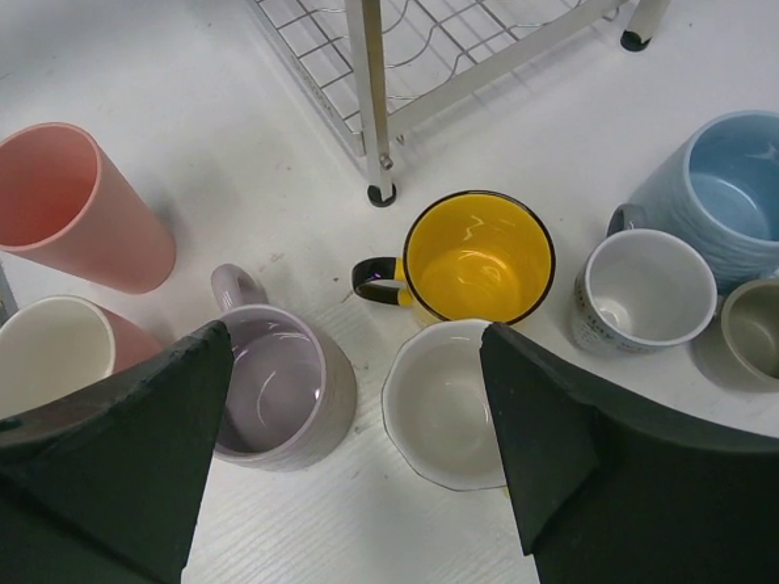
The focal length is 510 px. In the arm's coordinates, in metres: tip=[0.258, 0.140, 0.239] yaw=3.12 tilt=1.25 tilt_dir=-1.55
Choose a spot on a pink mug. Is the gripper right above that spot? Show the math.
Pink mug: pixel (49, 202)
Going straight down, the gripper lands at: (385, 387)
Gap right in the picture ≈ -0.237 m
Gap up in the picture ≈ 0.135 m
Picture right, in the arm's axes = (cos(yaw), sin(yaw)) = (cos(3.12), sin(3.12)) = (-1.000, 0.022)
Picture up, in the arm's axes = (-sin(yaw), cos(yaw)) = (-0.022, -1.000)
Move = gap right · picture right + gap up · picture up = -0.237 · (-1.000, 0.022) + 0.135 · (-0.022, -1.000) = (0.234, -0.140) m
Target = tip + move = (0.258, 0.140) + (0.234, -0.140) = (0.492, 0.000) m
Distance to move = √(0.234² + (-0.140)²) = 0.273 m
Lined up (within 0.02 m)? 0.273 ≥ 0.02, so no
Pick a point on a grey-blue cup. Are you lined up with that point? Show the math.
Grey-blue cup: pixel (714, 196)
Going straight down, the gripper lands at: (385, 387)
Gap right in the picture ≈ 0.236 m
Gap up in the picture ≈ 0.148 m
Picture right, in the arm's axes = (cos(yaw), sin(yaw)) = (cos(3.12), sin(3.12)) = (-1.000, 0.022)
Picture up, in the arm's axes = (-sin(yaw), cos(yaw)) = (-0.022, -1.000)
Move = gap right · picture right + gap up · picture up = 0.236 · (-1.000, 0.022) + 0.148 · (-0.022, -1.000) = (-0.239, -0.143) m
Target = tip + move = (0.258, 0.140) + (-0.239, -0.143) = (0.019, -0.003) m
Distance to move = √((-0.239)² + (-0.143)²) = 0.279 m
Lined up (within 0.02 m)? 0.279 ≥ 0.02, so no
